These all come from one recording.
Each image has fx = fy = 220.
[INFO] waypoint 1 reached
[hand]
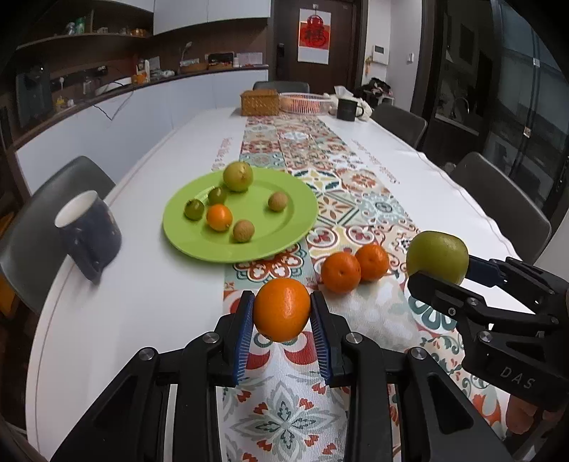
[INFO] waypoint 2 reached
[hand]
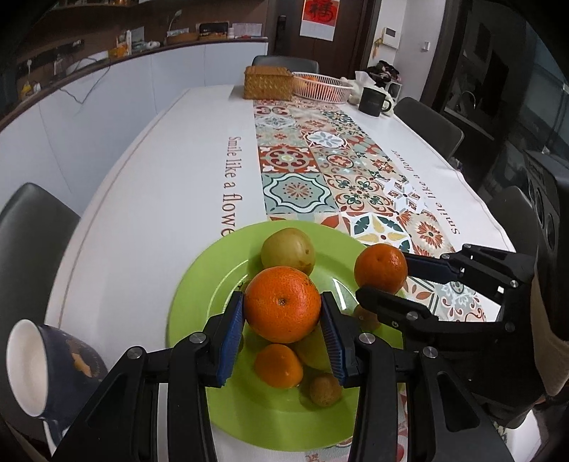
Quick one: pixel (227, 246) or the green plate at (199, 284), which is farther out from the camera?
pixel (227, 246)
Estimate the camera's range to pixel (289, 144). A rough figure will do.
about 41 centimetres
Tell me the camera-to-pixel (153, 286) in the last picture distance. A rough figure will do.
about 19 centimetres
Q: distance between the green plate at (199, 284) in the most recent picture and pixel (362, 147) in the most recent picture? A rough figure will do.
about 44 centimetres
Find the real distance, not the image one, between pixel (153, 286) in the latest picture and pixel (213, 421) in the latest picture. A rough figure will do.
about 14 centimetres
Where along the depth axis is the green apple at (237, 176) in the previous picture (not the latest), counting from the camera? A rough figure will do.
about 32 centimetres
